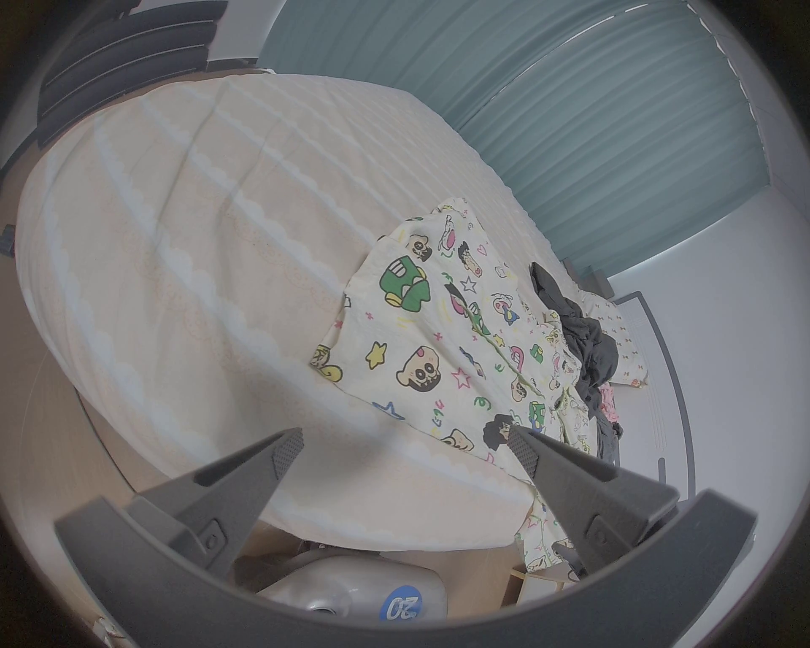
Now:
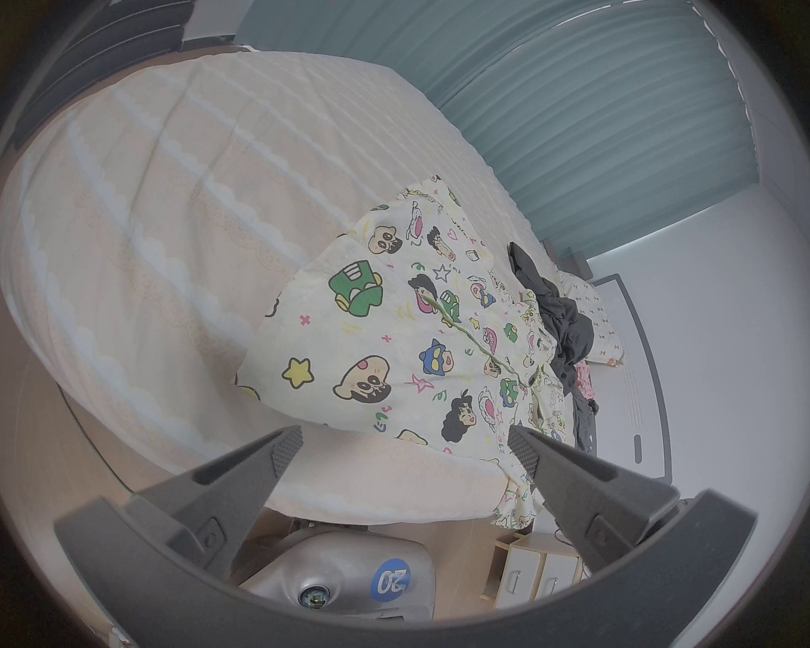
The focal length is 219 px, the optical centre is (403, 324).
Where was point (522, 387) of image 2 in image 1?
[549, 410]
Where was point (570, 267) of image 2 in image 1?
[591, 286]
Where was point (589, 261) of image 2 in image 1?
[610, 279]
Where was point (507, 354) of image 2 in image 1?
[533, 375]
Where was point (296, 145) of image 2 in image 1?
[323, 165]
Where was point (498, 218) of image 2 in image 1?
[519, 238]
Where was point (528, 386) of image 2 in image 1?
[554, 410]
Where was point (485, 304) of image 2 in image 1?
[510, 320]
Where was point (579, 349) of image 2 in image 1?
[604, 371]
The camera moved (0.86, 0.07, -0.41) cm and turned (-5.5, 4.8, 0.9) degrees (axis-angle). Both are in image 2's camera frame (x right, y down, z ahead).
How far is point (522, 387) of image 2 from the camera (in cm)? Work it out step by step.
In image 1: (549, 410)
Lens distortion: too large to triangulate
Depth by eye ≈ 35.1 cm
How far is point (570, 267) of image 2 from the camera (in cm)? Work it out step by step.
In image 1: (591, 286)
Lens distortion: too large to triangulate
Depth by eye ≈ 153.9 cm
